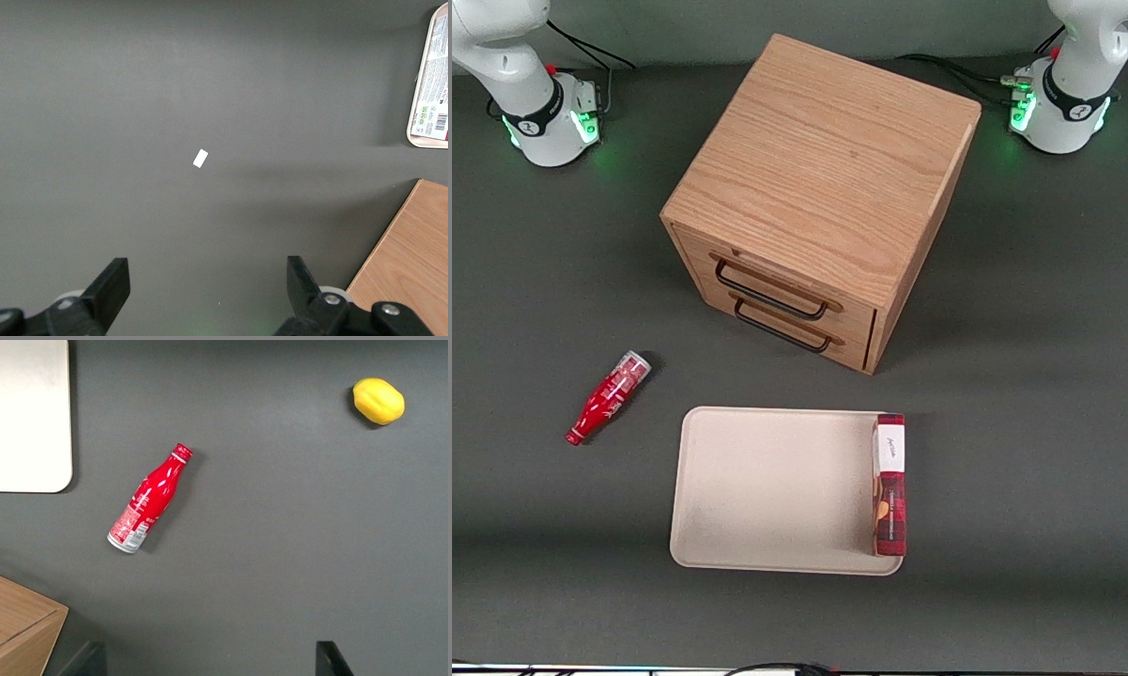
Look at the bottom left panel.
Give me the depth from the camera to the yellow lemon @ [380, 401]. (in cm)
About 52 cm.
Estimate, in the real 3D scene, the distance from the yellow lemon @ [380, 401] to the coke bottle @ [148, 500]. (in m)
About 0.37 m.
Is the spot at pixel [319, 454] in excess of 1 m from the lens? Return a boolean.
False
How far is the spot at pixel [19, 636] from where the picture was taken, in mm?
About 479 mm.
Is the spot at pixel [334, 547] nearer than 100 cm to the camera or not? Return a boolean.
True
